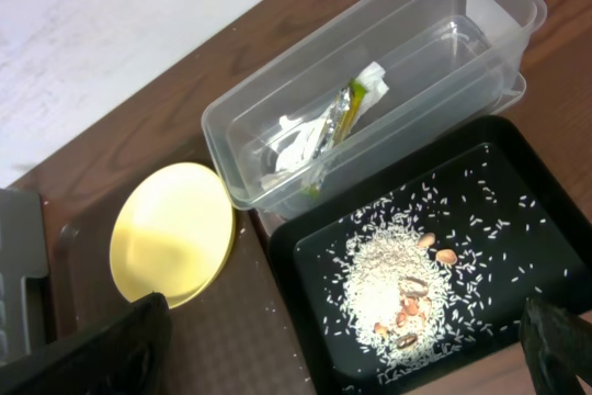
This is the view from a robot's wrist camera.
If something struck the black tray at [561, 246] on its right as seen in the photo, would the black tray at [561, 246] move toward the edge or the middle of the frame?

The middle.

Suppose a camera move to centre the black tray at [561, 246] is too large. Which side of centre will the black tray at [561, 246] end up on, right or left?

Left.

